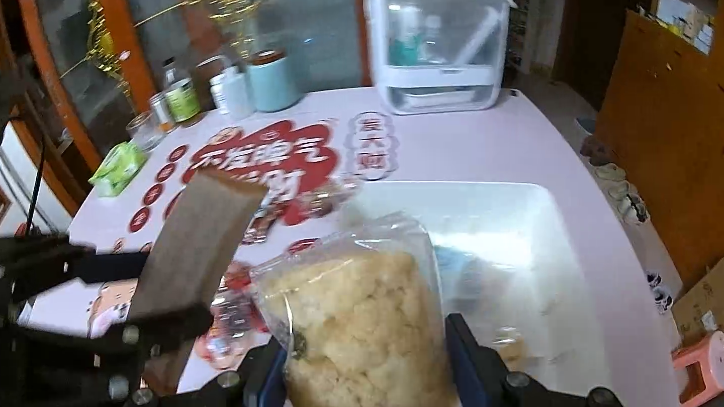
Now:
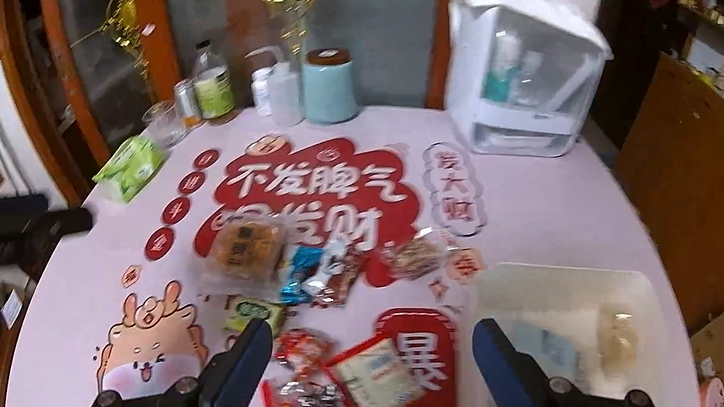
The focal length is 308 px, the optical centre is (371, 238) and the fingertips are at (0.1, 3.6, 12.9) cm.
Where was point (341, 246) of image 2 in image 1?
[268, 199]
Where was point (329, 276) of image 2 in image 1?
[253, 220]
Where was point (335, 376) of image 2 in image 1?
[246, 290]
